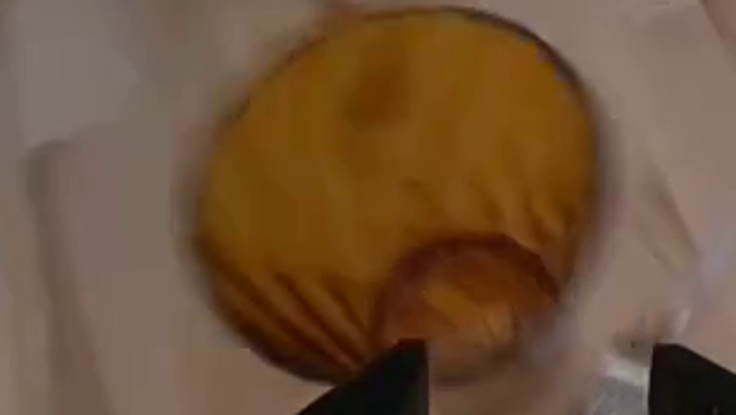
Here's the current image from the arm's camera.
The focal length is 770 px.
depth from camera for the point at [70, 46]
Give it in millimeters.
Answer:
339 mm
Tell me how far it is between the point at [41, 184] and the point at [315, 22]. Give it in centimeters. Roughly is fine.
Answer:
12 cm
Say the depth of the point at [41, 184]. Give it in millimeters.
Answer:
313 mm
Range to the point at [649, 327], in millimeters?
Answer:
227 mm
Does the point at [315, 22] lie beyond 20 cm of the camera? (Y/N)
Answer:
Y
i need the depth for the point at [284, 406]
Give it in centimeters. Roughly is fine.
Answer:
25 cm
